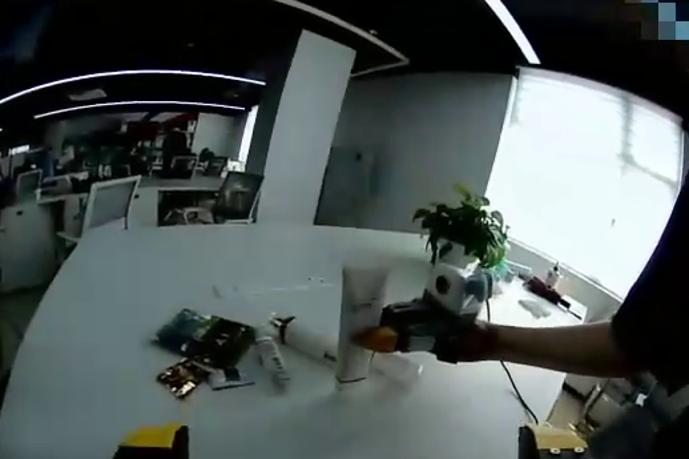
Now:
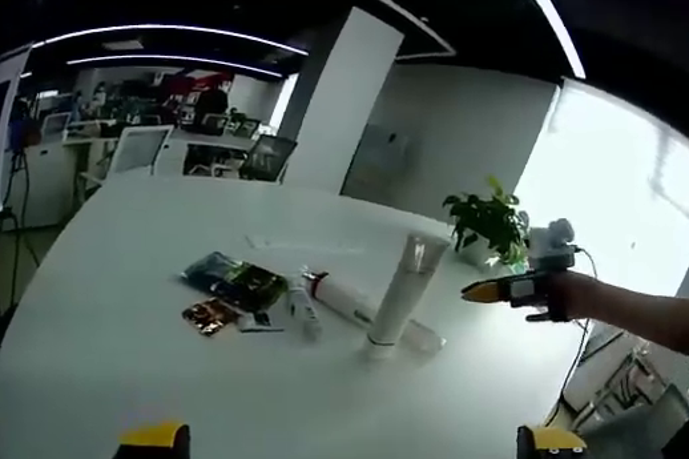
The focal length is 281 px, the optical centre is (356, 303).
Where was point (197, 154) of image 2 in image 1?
[172, 198]
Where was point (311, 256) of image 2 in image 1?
[280, 298]
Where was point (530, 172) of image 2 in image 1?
[498, 169]
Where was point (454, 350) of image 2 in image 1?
[432, 376]
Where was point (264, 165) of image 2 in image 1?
[235, 204]
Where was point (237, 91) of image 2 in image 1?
[203, 129]
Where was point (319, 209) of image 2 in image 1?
[288, 245]
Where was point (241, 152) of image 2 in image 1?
[212, 192]
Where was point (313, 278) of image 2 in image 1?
[280, 325]
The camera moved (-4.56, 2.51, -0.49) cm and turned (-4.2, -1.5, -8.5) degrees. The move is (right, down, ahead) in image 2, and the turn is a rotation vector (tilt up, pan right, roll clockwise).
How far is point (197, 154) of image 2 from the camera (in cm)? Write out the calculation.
Same point in image 1: (172, 198)
Lens distortion: too large to triangulate
Estimated depth ≈ 198.0 cm
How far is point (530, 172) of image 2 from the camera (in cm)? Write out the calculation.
Same point in image 1: (498, 169)
Lens distortion: too large to triangulate
Estimated depth ≈ 207.2 cm
